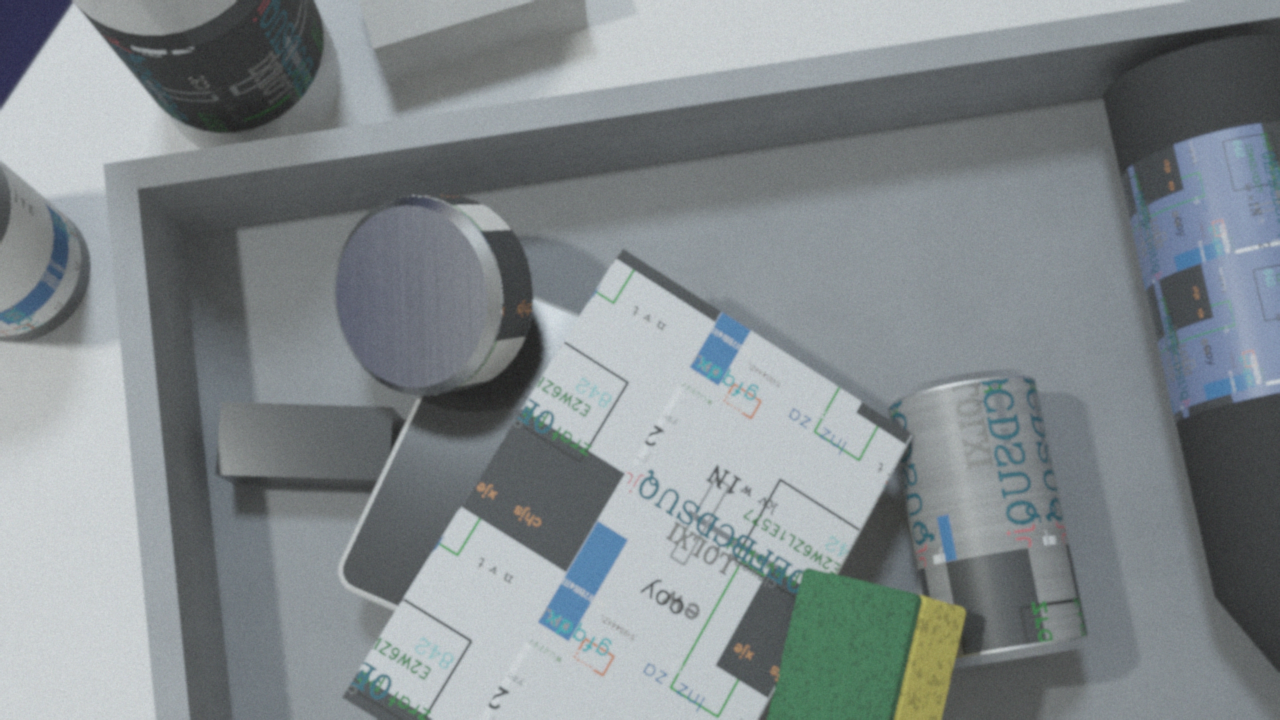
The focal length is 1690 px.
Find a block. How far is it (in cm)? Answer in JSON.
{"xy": [305, 444], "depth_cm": 75.2}
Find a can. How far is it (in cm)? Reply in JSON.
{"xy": [433, 294], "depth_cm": 70.8}
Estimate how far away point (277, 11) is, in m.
0.706
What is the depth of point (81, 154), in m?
0.819
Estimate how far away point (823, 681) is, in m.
0.679
